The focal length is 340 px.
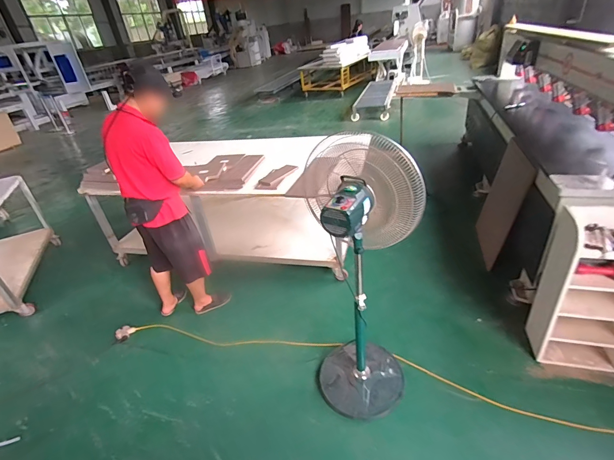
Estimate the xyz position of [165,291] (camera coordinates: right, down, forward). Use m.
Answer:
(-1.126, 0.489, 2.688)

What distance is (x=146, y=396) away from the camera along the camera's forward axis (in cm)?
208.1

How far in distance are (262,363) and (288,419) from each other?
409 millimetres

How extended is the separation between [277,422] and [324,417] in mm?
252

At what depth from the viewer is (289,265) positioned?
2953 millimetres

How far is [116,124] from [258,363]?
1658 mm

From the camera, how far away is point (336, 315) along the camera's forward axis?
2.65 metres

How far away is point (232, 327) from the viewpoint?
2.58 meters

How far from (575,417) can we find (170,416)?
238.7cm

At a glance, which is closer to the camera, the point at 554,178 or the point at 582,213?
the point at 582,213

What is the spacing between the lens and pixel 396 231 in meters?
1.42

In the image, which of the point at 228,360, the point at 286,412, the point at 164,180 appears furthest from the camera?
the point at 228,360

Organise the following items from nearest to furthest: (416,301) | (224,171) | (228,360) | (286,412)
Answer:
(286,412) < (228,360) < (416,301) < (224,171)

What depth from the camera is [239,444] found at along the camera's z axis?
173.9 cm

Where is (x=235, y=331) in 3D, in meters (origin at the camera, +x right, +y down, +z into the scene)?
(-0.540, 0.770, 2.555)

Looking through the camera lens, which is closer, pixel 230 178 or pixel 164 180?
pixel 164 180

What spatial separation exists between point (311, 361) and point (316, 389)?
0.606 ft

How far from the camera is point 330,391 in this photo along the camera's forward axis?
1.92 m

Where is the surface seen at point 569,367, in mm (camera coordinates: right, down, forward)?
(1727, 903, 2213)

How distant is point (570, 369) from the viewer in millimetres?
2224

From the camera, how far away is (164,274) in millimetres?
2581

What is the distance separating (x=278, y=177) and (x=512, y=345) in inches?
79.64

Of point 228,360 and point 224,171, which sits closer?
point 228,360
